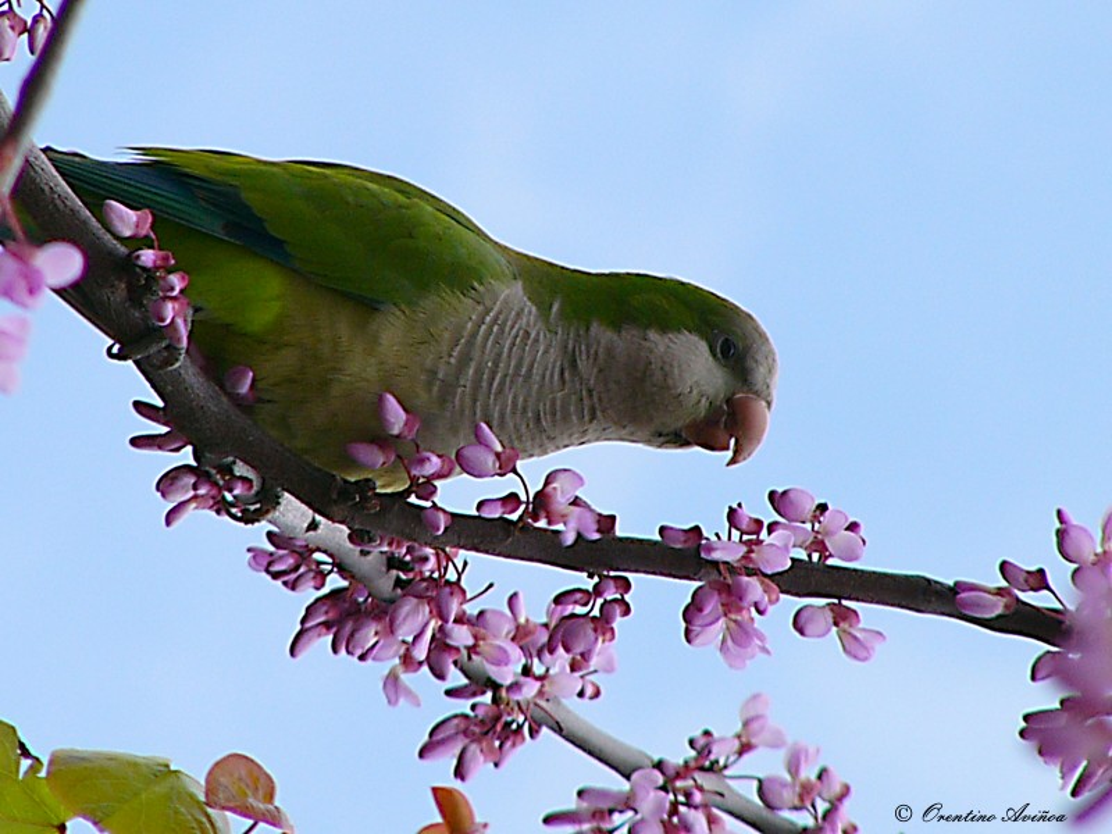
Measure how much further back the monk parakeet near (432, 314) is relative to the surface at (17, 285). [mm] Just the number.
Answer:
229
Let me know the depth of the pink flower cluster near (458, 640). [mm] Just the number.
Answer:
477
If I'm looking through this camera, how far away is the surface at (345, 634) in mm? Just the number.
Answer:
498
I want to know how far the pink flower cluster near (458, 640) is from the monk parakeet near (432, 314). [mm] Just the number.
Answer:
106
